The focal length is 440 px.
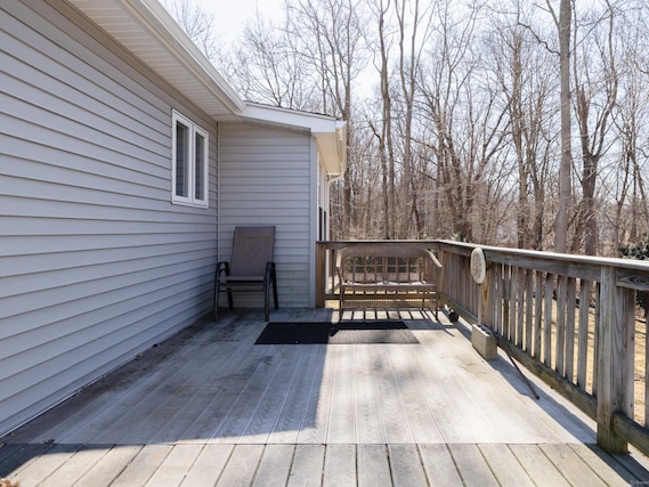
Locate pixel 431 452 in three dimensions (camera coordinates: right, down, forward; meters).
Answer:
(0.50, 0.96, 2.05)

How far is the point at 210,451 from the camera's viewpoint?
208 cm

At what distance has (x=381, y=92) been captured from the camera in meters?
15.4

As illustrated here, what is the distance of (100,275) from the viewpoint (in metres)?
3.18

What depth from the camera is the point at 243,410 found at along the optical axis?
2.57 metres

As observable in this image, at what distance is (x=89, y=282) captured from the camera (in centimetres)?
304

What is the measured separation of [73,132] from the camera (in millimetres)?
2854

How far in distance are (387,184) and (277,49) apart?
5.93 meters

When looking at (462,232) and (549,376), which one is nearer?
(549,376)

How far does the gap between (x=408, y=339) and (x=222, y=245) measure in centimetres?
284

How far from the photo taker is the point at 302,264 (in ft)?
19.4

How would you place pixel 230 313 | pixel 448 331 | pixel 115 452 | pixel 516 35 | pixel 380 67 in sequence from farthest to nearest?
pixel 380 67 → pixel 516 35 → pixel 230 313 → pixel 448 331 → pixel 115 452

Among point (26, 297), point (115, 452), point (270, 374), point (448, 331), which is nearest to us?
point (115, 452)

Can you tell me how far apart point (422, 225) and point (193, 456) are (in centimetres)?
1572

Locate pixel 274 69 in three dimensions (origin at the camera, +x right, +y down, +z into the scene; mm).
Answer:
(-1734, -6034, 15385)

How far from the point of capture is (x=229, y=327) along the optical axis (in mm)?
4771

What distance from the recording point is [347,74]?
1537 cm

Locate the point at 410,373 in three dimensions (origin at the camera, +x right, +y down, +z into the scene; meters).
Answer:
(0.62, 0.94, 3.22)

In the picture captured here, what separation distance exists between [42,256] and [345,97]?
47.0ft

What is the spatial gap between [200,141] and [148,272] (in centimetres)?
198

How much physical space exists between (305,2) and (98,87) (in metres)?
13.1

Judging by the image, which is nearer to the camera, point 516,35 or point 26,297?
point 26,297

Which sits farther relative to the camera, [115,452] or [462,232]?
[462,232]
